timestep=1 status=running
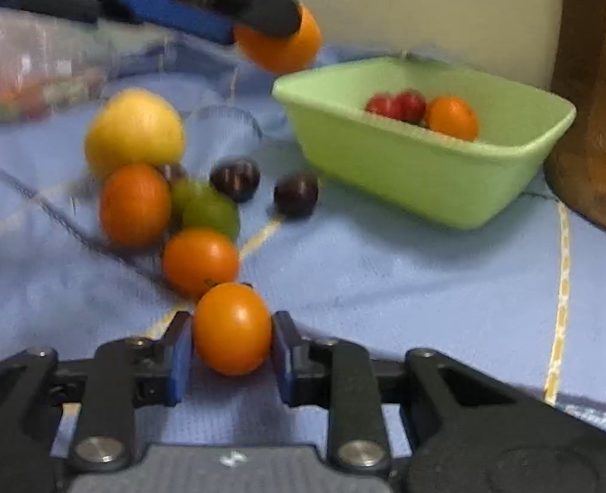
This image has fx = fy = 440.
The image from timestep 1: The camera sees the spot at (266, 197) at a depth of 0.247m.
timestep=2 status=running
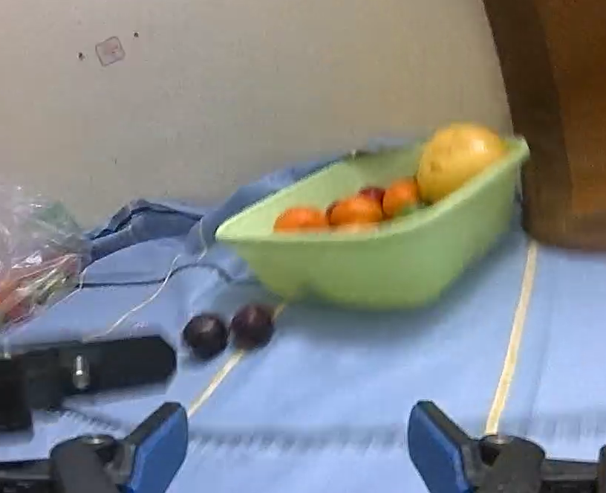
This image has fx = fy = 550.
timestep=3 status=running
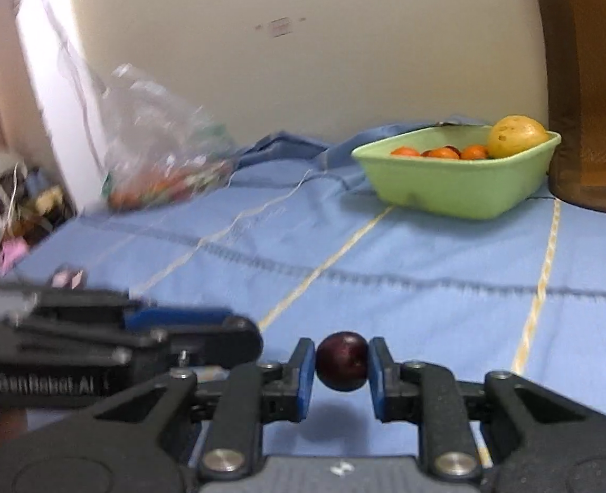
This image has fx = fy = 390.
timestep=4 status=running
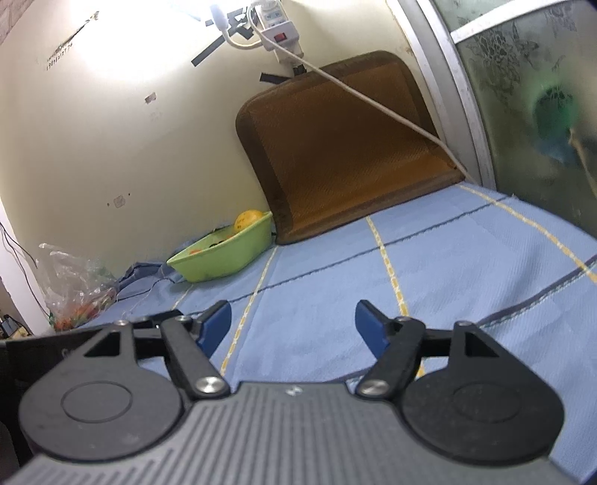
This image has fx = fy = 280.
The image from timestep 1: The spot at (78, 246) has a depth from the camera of 0.209m.
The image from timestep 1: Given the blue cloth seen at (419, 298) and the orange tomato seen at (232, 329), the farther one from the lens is the blue cloth.
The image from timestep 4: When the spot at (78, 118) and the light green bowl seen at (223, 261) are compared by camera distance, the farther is the spot at (78, 118).
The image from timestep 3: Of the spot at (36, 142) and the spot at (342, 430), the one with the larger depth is the spot at (36, 142).
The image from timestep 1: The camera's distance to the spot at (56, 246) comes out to 0.209m.
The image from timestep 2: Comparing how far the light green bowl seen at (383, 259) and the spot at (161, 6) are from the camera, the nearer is the light green bowl seen at (383, 259).
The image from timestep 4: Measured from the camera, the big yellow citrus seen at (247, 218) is 0.474m away.
